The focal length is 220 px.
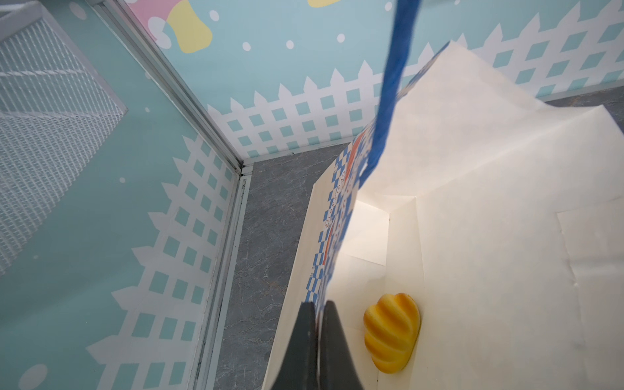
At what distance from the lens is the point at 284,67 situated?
1.463ft

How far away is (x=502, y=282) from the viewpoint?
0.21 meters

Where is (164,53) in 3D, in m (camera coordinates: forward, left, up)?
(0.424, 0.282, 0.253)

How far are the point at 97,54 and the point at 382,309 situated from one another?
531 mm

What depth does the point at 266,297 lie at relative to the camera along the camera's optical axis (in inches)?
16.25

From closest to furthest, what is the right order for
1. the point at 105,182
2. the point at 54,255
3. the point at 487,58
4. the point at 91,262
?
the point at 54,255 < the point at 91,262 < the point at 105,182 < the point at 487,58

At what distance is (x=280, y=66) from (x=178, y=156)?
27.3 centimetres

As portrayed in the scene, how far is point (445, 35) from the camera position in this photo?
397 millimetres

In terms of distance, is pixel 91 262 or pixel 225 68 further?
pixel 225 68

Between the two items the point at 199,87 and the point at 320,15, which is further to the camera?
the point at 199,87

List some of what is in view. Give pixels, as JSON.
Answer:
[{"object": "blue cord handle", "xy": [391, 83]}]

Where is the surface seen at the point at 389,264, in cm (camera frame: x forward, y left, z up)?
(31.3, -10.9, -9.1)

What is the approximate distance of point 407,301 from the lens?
0.887 feet

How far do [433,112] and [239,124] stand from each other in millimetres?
491

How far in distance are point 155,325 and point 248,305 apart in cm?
14.7

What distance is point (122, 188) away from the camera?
13.78 inches

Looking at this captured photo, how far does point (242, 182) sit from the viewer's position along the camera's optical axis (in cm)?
59.7

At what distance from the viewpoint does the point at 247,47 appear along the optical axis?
0.42m
